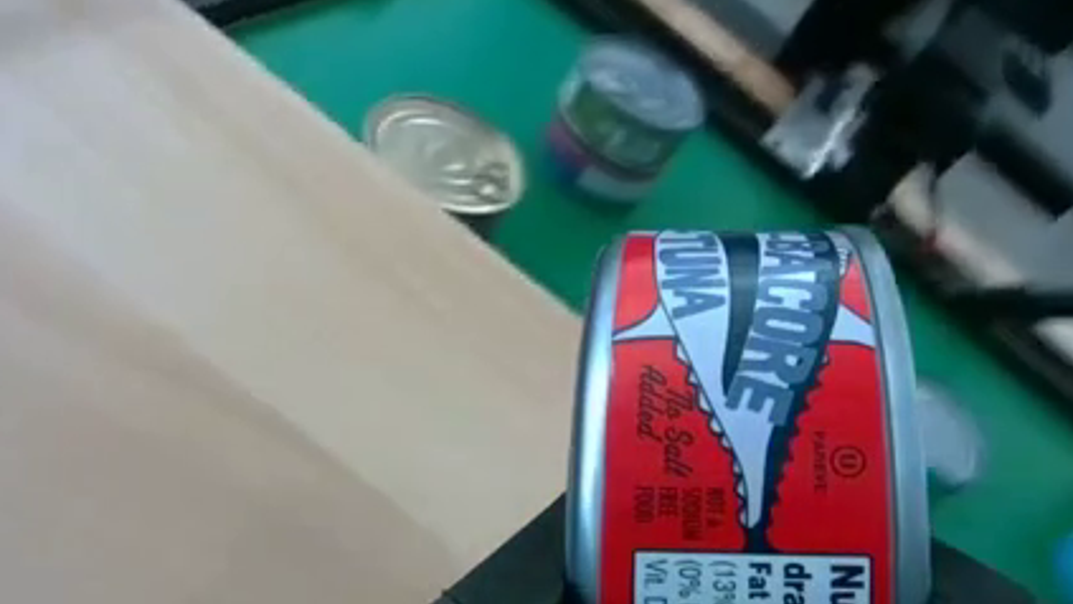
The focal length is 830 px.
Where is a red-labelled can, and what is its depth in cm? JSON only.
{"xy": [747, 554], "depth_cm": 7.5}
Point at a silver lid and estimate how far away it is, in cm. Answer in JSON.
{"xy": [432, 138], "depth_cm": 43.0}
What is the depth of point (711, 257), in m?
0.09
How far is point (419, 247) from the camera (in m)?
0.23
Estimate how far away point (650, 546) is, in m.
0.08
